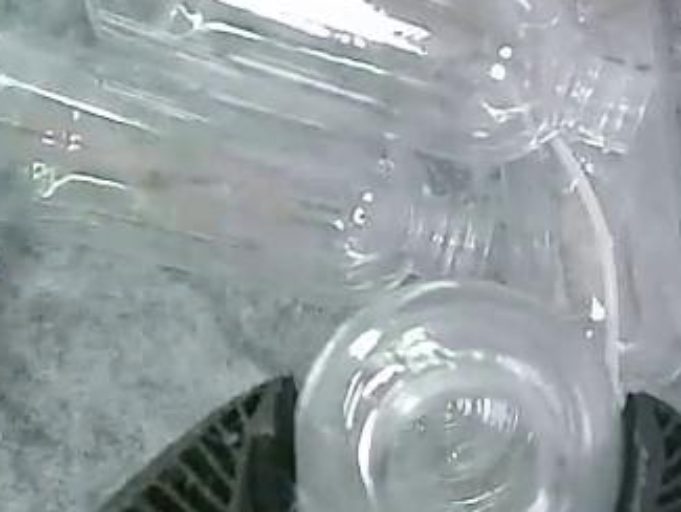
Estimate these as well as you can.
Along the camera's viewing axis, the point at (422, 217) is 0.23 metres out.
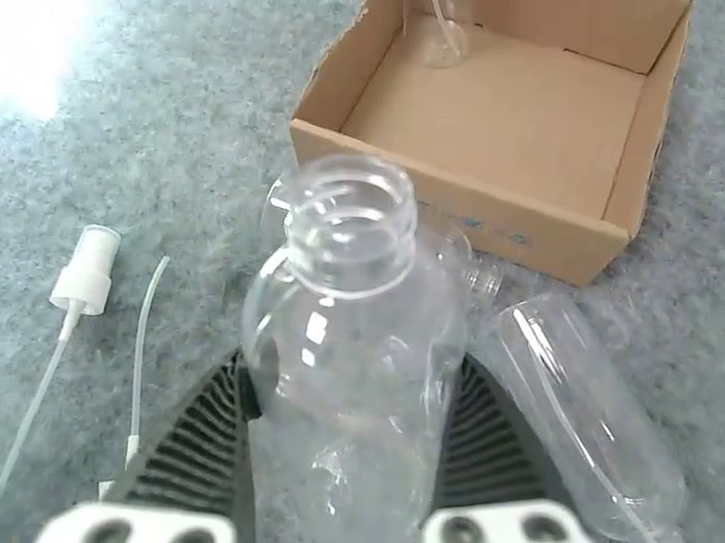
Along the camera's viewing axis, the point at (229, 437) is 0.10 metres out.
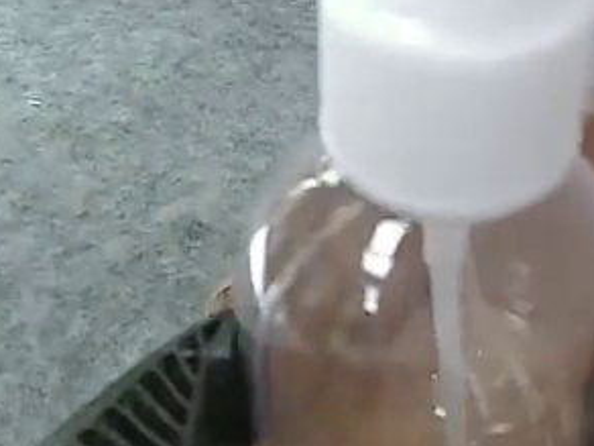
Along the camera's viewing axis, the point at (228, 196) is 0.24 metres out.
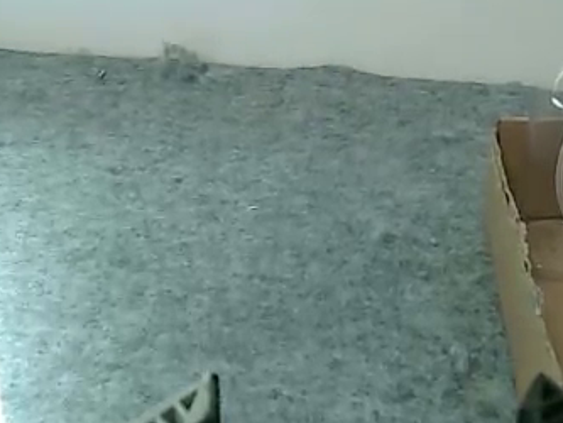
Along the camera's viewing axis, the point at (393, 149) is 0.50 metres out.
